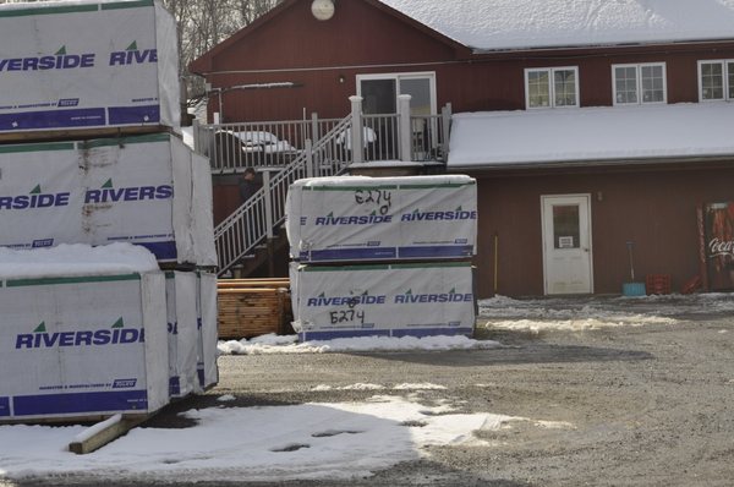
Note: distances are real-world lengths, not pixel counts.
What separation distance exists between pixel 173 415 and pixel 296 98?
1728 centimetres

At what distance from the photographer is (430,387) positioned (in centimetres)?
1293

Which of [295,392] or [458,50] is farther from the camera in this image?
[458,50]

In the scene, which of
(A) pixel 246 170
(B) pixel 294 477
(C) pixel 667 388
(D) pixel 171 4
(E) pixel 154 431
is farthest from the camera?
(D) pixel 171 4

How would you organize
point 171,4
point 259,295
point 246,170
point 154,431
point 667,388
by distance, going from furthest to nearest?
1. point 171,4
2. point 246,170
3. point 259,295
4. point 667,388
5. point 154,431

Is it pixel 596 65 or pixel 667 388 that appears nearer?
pixel 667 388

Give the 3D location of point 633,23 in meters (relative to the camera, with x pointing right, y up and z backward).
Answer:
(5.97, 4.93, -28.67)

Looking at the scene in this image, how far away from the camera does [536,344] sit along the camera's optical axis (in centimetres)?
1714

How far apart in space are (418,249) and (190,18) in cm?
3579

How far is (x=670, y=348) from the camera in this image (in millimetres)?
16156

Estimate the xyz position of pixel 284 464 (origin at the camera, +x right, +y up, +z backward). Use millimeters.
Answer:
(-588, -1572, -9094)

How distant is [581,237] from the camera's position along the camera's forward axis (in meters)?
26.6

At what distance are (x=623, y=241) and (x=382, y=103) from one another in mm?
6057

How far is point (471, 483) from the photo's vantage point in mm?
8258

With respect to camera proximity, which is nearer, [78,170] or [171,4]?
[78,170]

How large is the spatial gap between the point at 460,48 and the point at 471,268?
10.7 m

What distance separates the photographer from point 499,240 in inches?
1046

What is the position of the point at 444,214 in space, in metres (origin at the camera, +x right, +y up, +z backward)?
(1.10, 0.41, -18.03)

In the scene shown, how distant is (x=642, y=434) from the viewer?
9914 millimetres

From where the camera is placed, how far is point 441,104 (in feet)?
92.2

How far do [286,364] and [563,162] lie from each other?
36.1 ft

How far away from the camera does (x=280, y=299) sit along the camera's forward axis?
19.1 meters

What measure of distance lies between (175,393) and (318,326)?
6464mm
